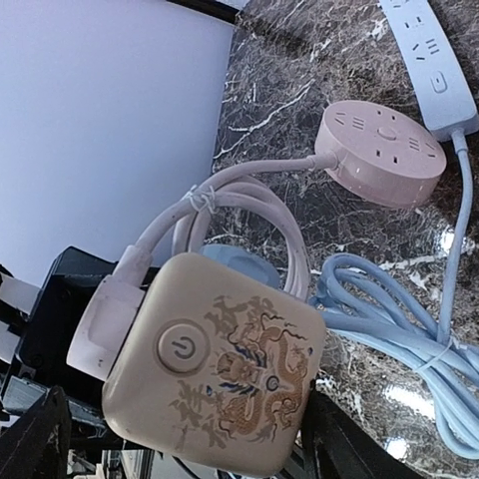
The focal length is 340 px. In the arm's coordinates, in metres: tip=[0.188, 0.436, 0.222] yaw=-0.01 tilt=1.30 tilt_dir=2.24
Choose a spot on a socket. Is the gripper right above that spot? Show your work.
Socket: pixel (392, 165)
Going straight down, the gripper lands at: (473, 362)
Offset right in the image ≈ 0.006 m (as if seen from straight overhead; perspective puts the point's pixel left of the landing spot)
Offset up in the image ≈ 0.129 m
Image right, in the arm's axes = (cos(yaw), sin(yaw)) = (cos(-0.01), sin(-0.01)) = (1.000, -0.010)
Image up, in the arm's axes = (-sin(yaw), cos(yaw)) = (0.010, 1.000)
Move = offset right × image right + offset up × image up = 0.006 × (1.000, -0.010) + 0.129 × (0.010, 1.000) = (0.007, 0.129) m
Goal = tip + move = (0.188, 0.436) + (0.007, 0.129) = (0.195, 0.565) m
Length of the move = √(0.007² + 0.129²) = 0.129 m
Lined up (within 0.02 m)? 0.129 ≥ 0.02, so no
